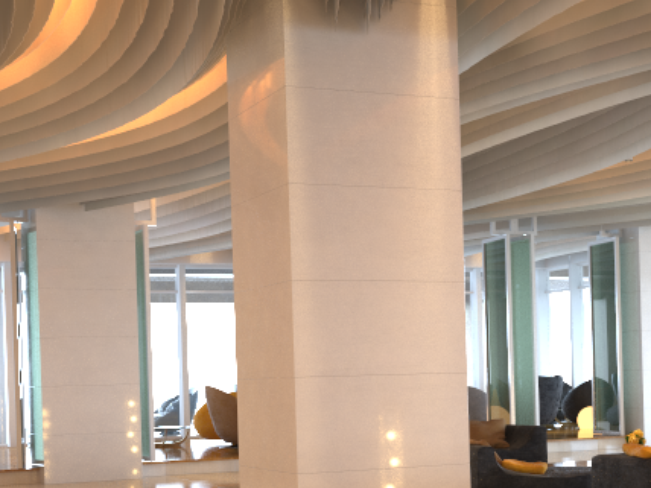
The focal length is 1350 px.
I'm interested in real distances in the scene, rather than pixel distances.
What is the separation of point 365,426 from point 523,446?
7666mm

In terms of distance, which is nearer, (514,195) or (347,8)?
(347,8)

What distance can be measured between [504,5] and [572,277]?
62.4ft

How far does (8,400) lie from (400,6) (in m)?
17.3

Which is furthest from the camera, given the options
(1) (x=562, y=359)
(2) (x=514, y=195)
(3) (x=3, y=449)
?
(1) (x=562, y=359)

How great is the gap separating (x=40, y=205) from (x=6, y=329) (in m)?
7.85

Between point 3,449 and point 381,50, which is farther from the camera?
point 3,449

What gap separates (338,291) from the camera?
8.90 m

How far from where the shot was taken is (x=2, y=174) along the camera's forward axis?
56.1 ft

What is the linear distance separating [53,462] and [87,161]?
4.09 metres

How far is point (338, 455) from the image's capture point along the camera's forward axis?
878cm

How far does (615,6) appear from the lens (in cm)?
970

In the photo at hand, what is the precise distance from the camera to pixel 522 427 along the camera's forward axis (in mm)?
16480

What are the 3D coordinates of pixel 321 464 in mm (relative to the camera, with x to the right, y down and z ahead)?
(-29, 1431, 8736)

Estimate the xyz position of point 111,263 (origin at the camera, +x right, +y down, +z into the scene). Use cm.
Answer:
(-277, 28, 1813)

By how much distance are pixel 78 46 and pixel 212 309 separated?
1530 centimetres

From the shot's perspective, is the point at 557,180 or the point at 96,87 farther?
the point at 557,180

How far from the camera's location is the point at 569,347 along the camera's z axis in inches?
1105

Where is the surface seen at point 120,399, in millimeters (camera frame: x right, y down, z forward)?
(-2664, 2044, 17970)

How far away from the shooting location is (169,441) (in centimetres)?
2466

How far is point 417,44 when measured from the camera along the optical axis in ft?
30.5

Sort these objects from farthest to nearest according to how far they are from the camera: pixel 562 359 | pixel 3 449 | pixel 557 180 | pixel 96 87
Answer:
pixel 562 359 > pixel 3 449 > pixel 557 180 > pixel 96 87

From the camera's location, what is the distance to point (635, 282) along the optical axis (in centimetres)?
2118
